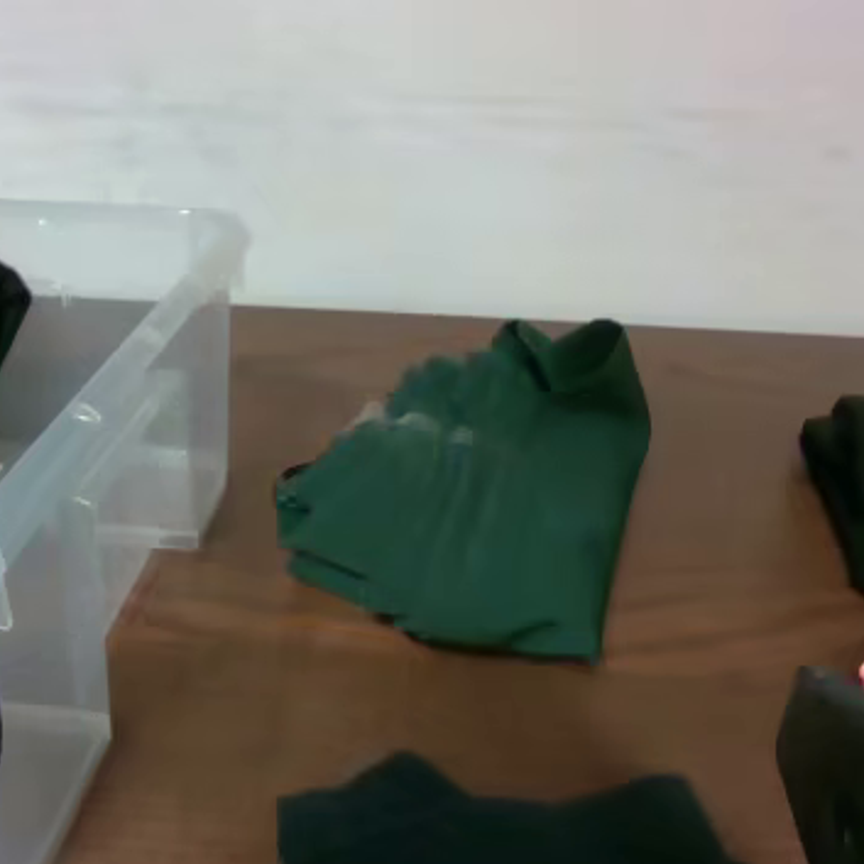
How far the fingers are from the green garment @ (x=493, y=500)?
Answer:
241 millimetres
